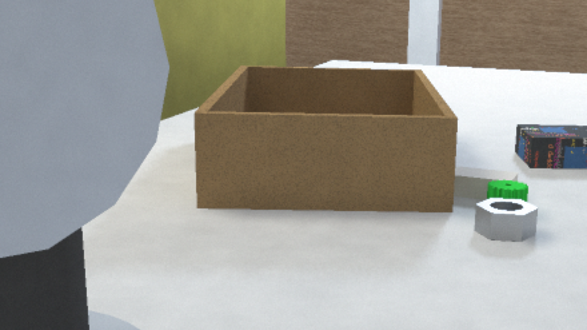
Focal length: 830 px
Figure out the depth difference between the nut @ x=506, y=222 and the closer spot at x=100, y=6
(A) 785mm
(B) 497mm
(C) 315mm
(C)
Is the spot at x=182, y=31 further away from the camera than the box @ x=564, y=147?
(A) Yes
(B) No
(A)
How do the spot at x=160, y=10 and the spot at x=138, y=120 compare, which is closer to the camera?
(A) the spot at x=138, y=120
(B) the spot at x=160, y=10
(A)
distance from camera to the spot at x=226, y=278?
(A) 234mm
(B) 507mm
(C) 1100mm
(B)
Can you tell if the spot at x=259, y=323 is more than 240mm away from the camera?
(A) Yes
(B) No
(A)
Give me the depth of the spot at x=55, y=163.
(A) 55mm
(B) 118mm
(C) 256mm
(C)
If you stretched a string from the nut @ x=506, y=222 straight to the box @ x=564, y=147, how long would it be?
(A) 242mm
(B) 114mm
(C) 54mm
(A)
